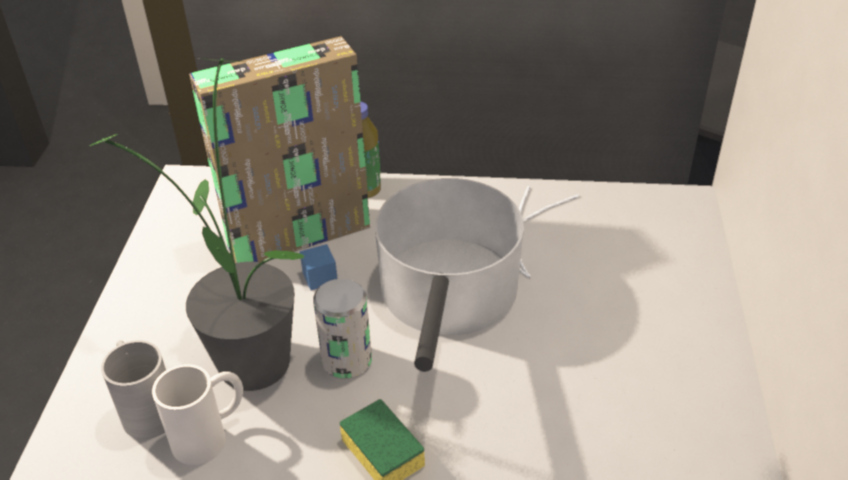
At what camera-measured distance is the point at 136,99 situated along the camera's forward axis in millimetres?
3235

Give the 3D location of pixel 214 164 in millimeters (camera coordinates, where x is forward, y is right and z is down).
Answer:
(1228, -279, -100)

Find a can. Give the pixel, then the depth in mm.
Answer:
[343, 328], 1122 mm

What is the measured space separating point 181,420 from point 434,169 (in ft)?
2.95

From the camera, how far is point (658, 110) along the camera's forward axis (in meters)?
1.68

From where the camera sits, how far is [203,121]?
1.20 m

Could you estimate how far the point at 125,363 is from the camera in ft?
3.68

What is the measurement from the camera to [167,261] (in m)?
1.36

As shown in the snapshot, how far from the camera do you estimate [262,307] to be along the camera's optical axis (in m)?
1.12

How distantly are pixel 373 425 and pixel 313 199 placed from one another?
1.241 ft

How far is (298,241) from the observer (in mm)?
1363

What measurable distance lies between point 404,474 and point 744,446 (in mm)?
406

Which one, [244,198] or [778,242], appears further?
[244,198]

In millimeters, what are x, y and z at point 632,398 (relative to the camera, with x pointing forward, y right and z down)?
(1155, 261, 198)

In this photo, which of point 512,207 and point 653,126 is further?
point 653,126

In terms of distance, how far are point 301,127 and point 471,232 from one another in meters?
0.30

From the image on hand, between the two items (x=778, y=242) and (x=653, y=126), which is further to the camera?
(x=653, y=126)

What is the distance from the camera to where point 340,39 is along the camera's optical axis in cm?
123.9

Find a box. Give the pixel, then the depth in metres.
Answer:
[287, 147], 1.252 metres
